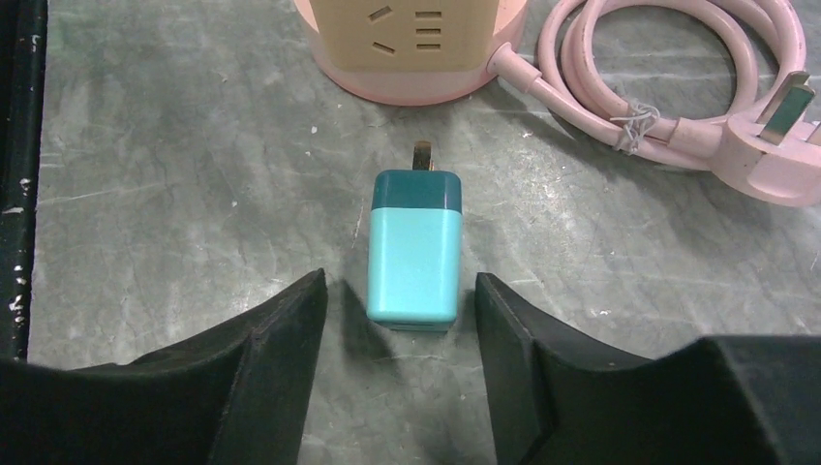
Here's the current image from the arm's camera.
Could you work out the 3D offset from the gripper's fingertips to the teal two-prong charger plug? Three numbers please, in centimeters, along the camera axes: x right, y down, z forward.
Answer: 0.5, -1.2, -3.1
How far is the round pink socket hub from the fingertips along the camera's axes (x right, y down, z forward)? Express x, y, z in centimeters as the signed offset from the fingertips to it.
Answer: 0.0, -7.5, 1.9
